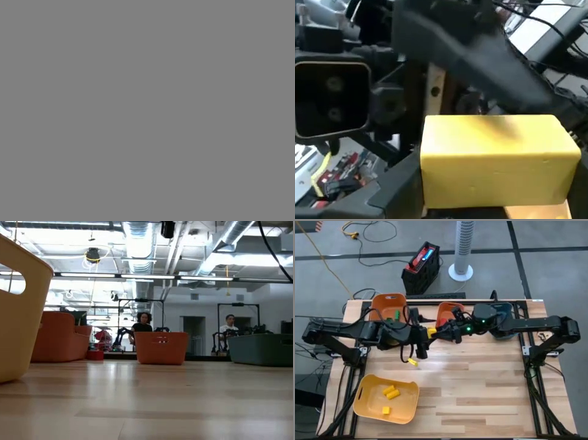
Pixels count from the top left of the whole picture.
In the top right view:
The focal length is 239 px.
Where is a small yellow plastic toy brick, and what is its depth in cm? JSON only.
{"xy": [498, 160], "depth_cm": 9.4}
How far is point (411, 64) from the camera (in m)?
0.141
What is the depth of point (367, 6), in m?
0.173
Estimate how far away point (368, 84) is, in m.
0.148
